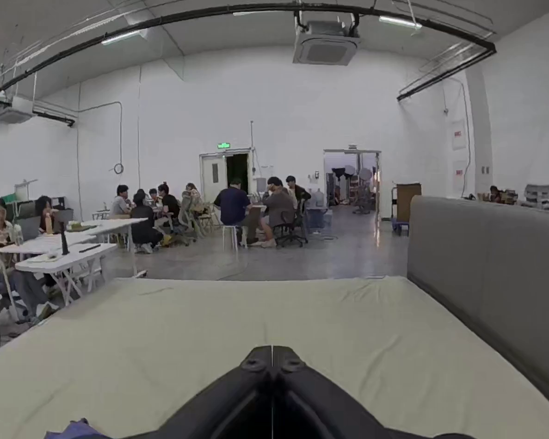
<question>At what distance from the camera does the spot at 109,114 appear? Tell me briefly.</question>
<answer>Roughly 22.7 ft from the viewpoint.</answer>
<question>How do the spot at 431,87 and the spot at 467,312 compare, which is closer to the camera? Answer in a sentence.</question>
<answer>That would be the spot at 467,312.</answer>
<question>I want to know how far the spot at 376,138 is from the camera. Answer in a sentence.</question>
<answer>The depth is 23.3 ft.</answer>
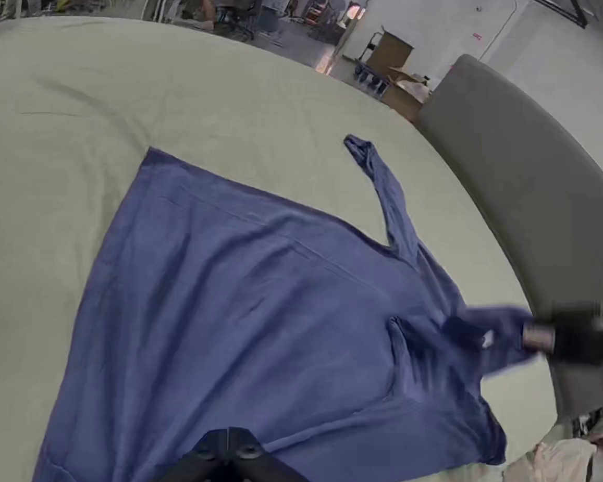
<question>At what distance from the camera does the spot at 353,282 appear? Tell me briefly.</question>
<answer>Roughly 1.2 ft from the viewpoint.</answer>
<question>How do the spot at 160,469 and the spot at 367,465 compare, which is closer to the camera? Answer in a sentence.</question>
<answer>That would be the spot at 160,469.</answer>
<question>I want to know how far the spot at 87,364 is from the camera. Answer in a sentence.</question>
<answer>The depth is 0.5 ft.</answer>
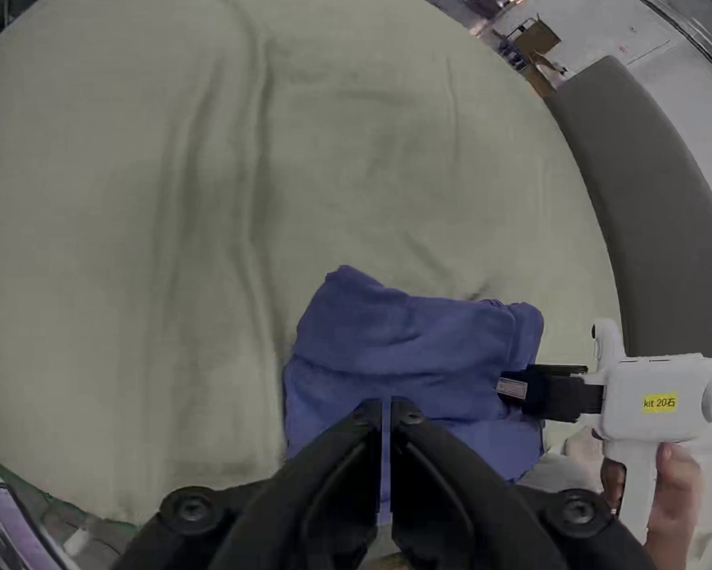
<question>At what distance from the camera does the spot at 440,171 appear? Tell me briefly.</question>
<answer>Roughly 1.0 ft from the viewpoint.</answer>
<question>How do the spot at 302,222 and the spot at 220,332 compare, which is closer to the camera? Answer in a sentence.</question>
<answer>That would be the spot at 220,332.</answer>
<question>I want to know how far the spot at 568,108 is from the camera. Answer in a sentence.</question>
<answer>The depth is 2.7 ft.</answer>
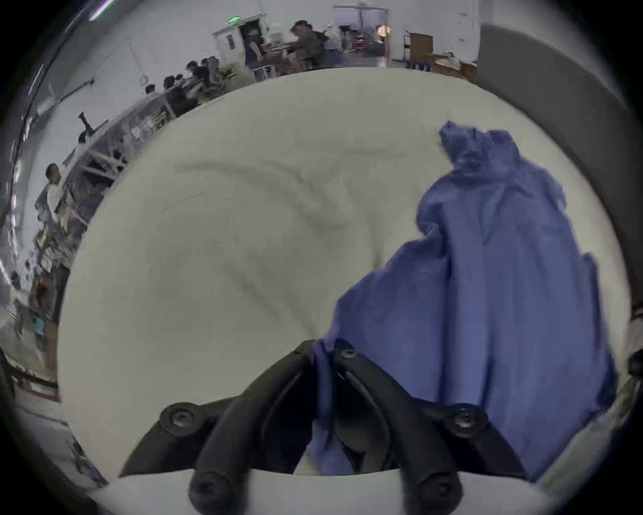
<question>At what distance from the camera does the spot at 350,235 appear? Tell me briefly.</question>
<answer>Roughly 0.5 ft from the viewpoint.</answer>
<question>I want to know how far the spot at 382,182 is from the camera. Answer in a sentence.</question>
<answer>The depth is 0.6 ft.</answer>
